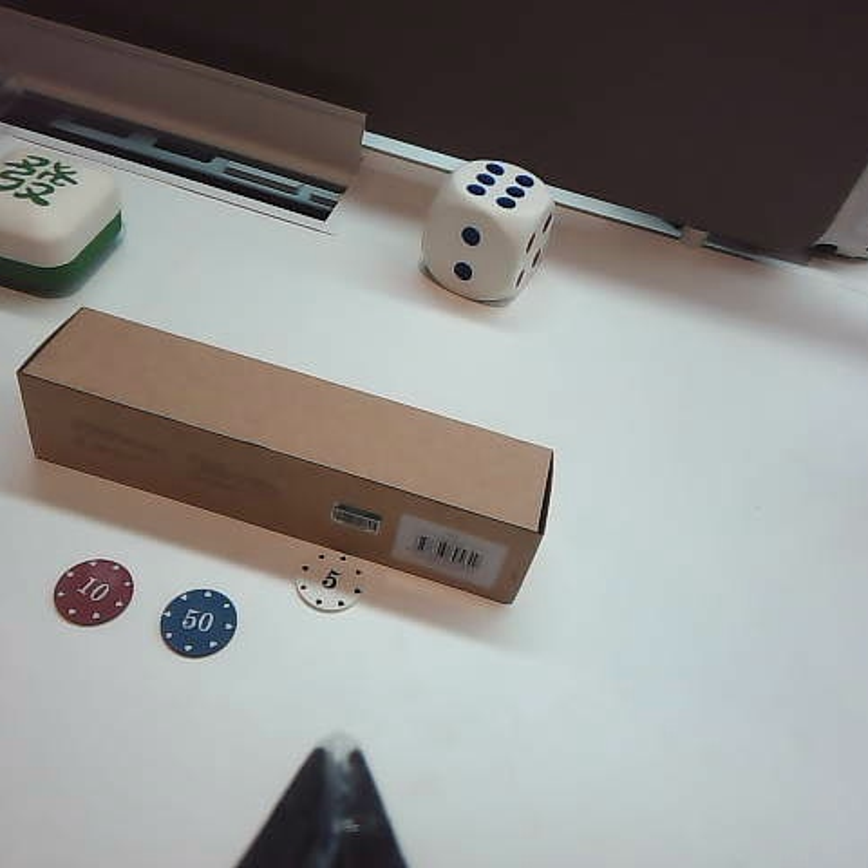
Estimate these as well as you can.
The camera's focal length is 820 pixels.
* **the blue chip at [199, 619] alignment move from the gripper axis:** Left 4.3 inches and down 9.0 inches
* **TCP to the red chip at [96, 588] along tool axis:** 10.3 inches
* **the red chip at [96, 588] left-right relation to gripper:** Left
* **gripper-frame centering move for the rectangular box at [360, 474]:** Left 1.0 inches and down 6.5 inches
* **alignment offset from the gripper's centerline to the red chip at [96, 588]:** Left 6.4 inches and down 8.5 inches
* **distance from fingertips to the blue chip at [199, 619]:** 14.1 inches
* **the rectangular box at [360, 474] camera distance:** 17.1 inches
